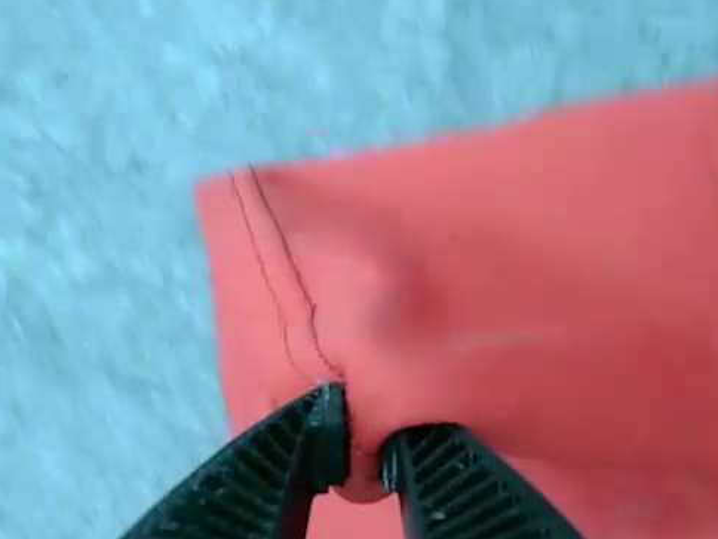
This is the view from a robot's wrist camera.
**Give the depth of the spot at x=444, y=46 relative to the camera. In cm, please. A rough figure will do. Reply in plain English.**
From the viewpoint of this photo, the spot at x=444, y=46 is 22cm away.

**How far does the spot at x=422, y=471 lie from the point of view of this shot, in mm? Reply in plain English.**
The spot at x=422, y=471 is at a depth of 106mm.

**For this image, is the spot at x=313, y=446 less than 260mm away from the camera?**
Yes

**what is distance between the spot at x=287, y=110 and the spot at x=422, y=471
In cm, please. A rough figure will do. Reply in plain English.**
Taking depth into account, the spot at x=287, y=110 and the spot at x=422, y=471 are 15cm apart.

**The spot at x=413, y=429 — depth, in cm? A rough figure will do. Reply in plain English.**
The estimated depth of the spot at x=413, y=429 from the camera is 12cm.

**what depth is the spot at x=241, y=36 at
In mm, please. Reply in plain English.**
The spot at x=241, y=36 has a depth from the camera of 231mm.

